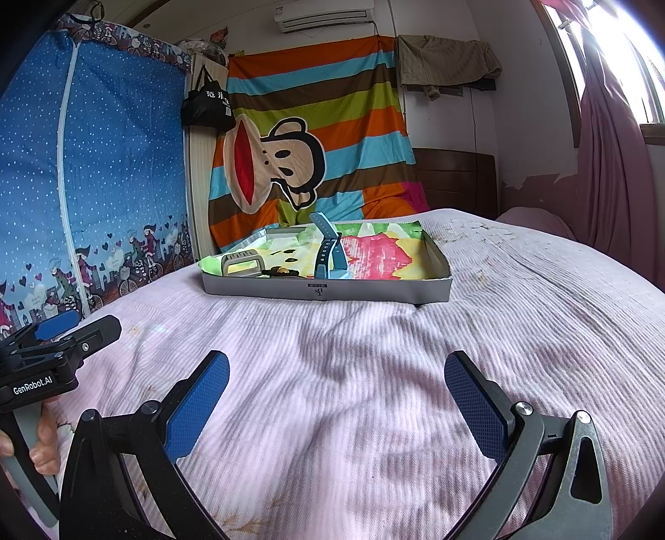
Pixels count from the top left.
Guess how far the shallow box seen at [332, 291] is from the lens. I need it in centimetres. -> 31
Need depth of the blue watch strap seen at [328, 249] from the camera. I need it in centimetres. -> 32
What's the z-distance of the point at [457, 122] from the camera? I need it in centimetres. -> 141
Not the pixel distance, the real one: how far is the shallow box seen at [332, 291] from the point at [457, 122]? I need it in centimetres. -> 182
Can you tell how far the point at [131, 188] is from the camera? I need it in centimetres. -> 75
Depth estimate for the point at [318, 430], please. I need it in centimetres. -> 15
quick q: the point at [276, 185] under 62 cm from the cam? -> No.
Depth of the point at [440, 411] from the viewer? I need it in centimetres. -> 15
